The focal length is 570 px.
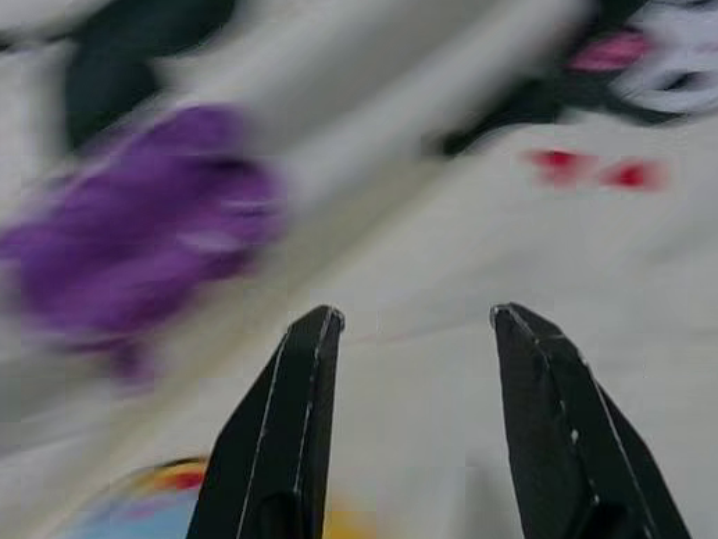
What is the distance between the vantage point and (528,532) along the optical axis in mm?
86

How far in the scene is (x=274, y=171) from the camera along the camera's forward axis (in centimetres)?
23.4

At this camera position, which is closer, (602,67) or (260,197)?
(260,197)

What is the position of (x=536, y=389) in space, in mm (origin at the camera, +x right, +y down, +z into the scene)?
(27, 18, 85)

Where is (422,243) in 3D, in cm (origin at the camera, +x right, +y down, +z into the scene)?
(2.7, -1.1, 23.9)

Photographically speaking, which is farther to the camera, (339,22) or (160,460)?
(339,22)

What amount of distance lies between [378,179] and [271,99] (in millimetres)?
58

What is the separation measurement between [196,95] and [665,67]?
228 mm

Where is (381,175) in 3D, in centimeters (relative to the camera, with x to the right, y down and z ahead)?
(1.0, -4.3, 25.7)

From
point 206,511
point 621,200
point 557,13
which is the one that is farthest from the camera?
point 557,13

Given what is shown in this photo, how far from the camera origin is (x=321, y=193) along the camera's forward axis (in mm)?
242

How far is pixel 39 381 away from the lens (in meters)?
0.194

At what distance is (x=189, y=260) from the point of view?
214mm

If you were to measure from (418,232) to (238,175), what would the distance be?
0.257ft

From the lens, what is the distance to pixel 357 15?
10.00 inches

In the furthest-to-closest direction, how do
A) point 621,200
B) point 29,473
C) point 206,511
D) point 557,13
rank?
point 557,13, point 621,200, point 29,473, point 206,511

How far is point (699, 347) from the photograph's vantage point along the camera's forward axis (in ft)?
0.653

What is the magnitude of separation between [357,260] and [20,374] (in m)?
0.127

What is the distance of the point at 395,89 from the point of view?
26.7 cm

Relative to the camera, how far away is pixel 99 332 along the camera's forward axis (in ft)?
0.660

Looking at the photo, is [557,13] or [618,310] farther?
[557,13]

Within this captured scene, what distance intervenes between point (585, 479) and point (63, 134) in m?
0.278

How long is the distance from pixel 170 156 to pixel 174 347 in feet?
0.234
